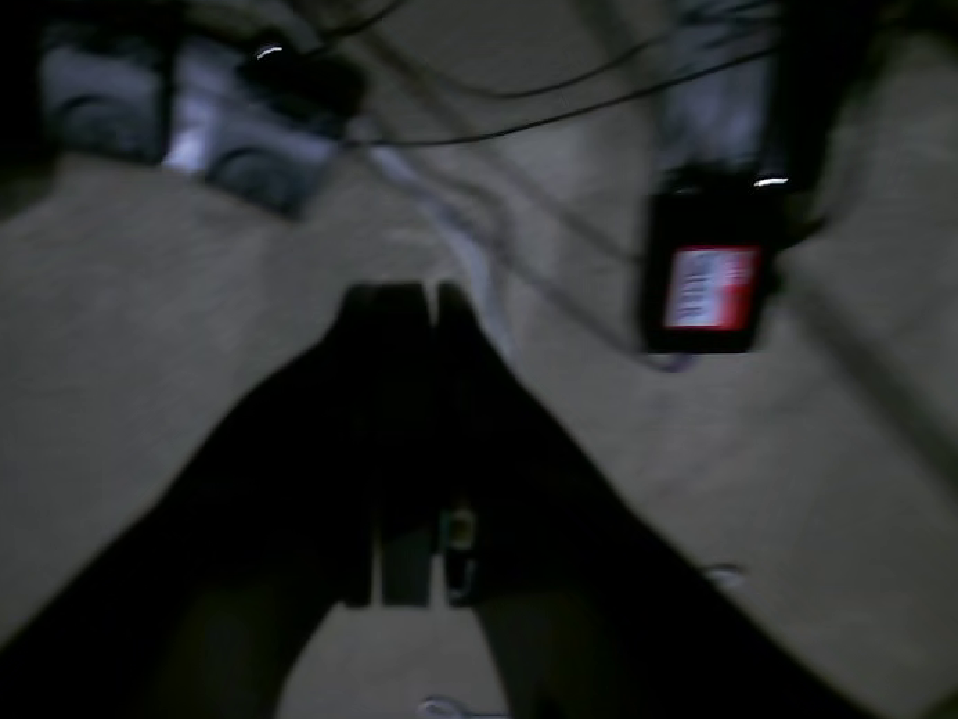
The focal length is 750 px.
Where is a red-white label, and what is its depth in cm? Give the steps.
Pixel: (710, 268)
Edge pixels: (670, 286), (751, 289)
Span in the image = √((751 − 670)² + (289 − 286)²) = 81 px
True span ≈ 6.2 cm
Depth = focal length × true span ÷ span in the image = 750 × 6.2 ÷ 81 = 57.4 cm
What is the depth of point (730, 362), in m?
0.723
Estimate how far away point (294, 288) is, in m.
0.688
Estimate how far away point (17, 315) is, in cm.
72.0
